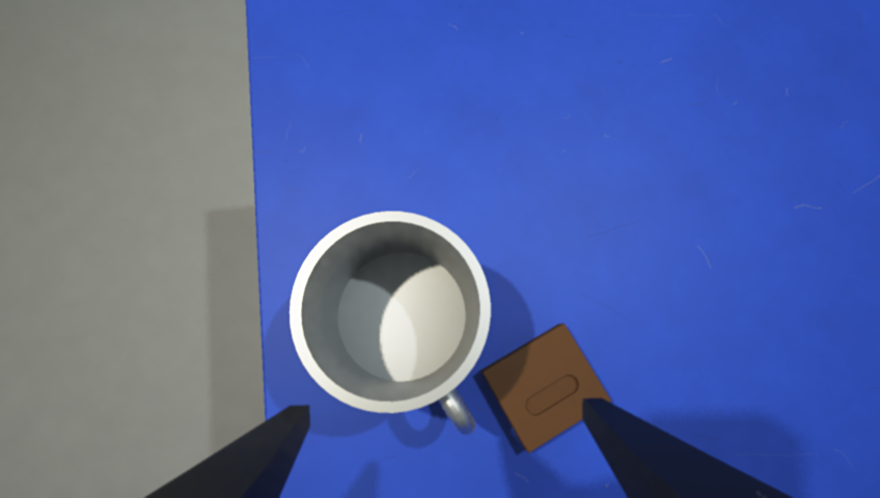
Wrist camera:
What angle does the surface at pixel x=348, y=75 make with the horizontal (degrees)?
0°
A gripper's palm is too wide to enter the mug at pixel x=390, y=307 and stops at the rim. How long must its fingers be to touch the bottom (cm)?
8.0 cm
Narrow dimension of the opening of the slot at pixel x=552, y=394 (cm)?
1.2 cm
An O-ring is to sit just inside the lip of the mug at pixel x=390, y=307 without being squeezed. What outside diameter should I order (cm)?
8.8 cm
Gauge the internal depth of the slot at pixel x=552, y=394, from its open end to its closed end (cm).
0.3 cm
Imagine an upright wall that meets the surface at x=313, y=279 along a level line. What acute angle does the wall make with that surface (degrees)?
1°
